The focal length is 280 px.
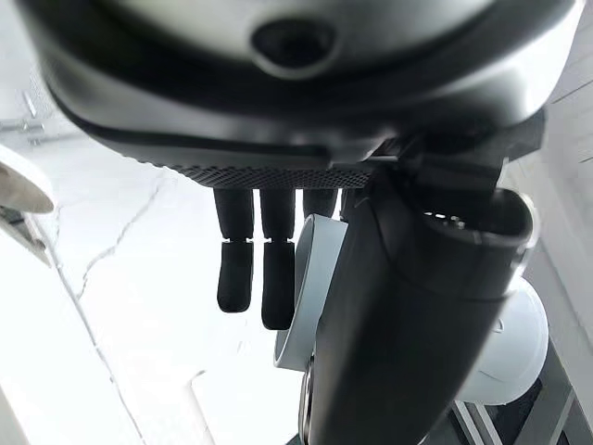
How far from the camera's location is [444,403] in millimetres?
77

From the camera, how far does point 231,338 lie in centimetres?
79.1

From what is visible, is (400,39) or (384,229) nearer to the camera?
(400,39)

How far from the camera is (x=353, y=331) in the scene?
0.078 m

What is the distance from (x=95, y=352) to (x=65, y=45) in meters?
0.687

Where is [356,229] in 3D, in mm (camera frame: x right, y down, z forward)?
(13, -1, 77)

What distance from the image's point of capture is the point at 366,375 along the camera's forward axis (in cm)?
8.0

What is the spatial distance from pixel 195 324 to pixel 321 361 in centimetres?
75.3

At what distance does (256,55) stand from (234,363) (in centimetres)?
84.4

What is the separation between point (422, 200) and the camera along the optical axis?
61 mm

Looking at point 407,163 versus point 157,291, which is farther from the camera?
point 157,291

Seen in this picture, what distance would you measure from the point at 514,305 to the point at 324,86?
0.154 m

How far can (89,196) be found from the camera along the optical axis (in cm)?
72.1

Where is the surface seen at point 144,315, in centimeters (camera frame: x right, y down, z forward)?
(-41.3, 20.4, 70.2)

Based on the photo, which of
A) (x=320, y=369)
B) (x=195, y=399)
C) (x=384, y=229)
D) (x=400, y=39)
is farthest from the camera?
(x=195, y=399)

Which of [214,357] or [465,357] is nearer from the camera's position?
[465,357]

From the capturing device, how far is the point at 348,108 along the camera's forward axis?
0.054 metres

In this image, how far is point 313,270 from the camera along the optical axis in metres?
0.132

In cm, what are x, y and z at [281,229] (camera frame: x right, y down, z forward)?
(-1.3, -0.2, 13.4)

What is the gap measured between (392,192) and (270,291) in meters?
0.089

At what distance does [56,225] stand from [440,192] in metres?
0.768

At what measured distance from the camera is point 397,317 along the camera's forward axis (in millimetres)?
70

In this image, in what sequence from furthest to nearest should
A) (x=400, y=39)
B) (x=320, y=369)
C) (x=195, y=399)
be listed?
1. (x=195, y=399)
2. (x=320, y=369)
3. (x=400, y=39)
